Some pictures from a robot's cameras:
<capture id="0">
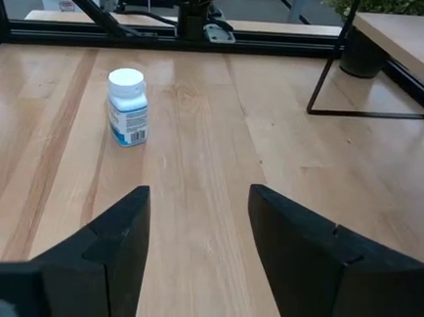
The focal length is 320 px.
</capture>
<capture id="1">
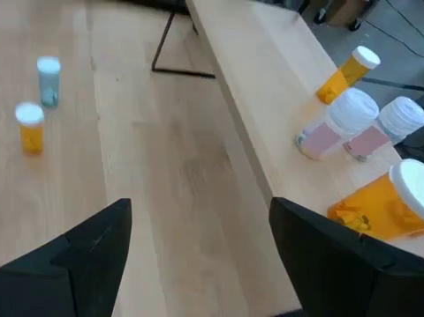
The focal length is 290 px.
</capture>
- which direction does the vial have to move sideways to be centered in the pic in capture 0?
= right
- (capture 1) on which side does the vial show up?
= right
